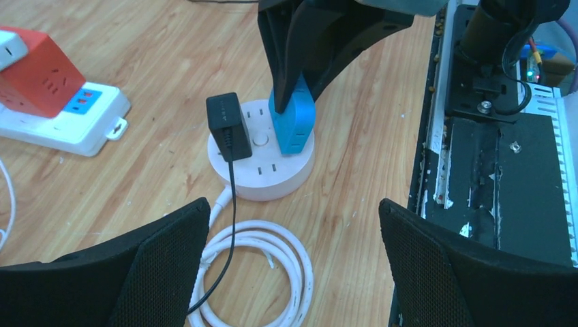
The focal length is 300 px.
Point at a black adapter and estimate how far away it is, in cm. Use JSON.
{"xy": [227, 125], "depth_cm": 21.9}
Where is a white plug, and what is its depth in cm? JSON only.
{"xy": [271, 174], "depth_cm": 25.5}
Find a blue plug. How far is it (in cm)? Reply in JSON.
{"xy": [294, 122], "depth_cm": 22.3}
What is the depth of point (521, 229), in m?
0.245
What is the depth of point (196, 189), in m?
0.285
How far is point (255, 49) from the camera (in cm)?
38.6
